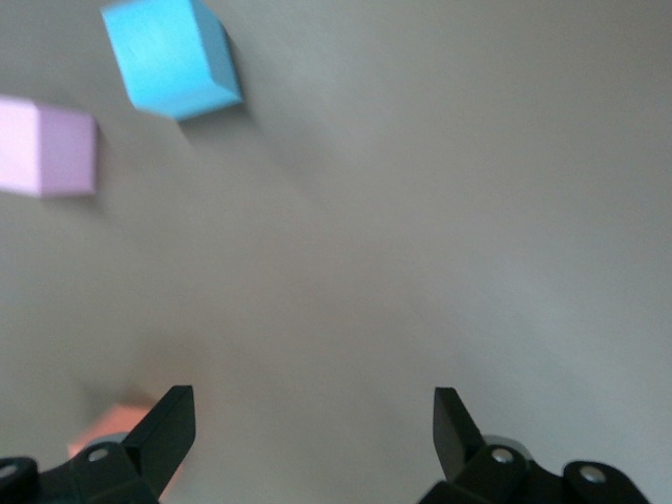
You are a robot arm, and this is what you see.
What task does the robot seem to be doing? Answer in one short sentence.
The gripper seems to be getting ready to pick up or arrange coloured blocks.
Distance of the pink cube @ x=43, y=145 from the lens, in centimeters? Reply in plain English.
It's about 29.0 cm away.
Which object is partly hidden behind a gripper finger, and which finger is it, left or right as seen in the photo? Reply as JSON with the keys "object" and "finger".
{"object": "orange-red block", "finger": "left"}
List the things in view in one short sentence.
There is a blue block, a light purple block, an orange-red block and two black gripper fingers over a plain grey surface.
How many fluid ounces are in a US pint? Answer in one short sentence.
A US pint has 16 US fluid ounces.
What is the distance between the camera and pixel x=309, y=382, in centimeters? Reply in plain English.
Maybe 36.8 cm.
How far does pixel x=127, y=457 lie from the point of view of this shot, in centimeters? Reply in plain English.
The depth is 10.3 cm.
